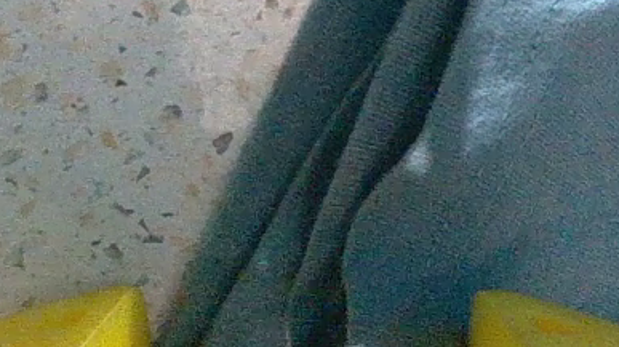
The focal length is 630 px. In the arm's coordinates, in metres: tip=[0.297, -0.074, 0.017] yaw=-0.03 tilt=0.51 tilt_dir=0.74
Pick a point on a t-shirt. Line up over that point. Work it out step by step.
T-shirt: pixel (618, 111)
Where the gripper would land: (305, 322)
Gap right in the image ≈ 0.053 m
Gap up in the image ≈ 0.030 m
Image right, in the arm's axes = (cos(yaw), sin(yaw)) = (cos(-0.03), sin(-0.03)) = (1.000, -0.030)
Image up, in the arm's axes = (-sin(yaw), cos(yaw)) = (0.030, 1.000)
Move = gap right × image right + gap up × image up = 0.053 × (1.000, -0.030) + 0.030 × (0.030, 1.000) = (0.054, 0.028) m
New position = tip + move = (0.297, -0.074) + (0.054, 0.028) = (0.351, -0.046) m
Distance to move = √(0.054² + 0.028²) = 0.061 m
Already lined up (within 0.02 m)? 0.061 ≥ 0.02, so no
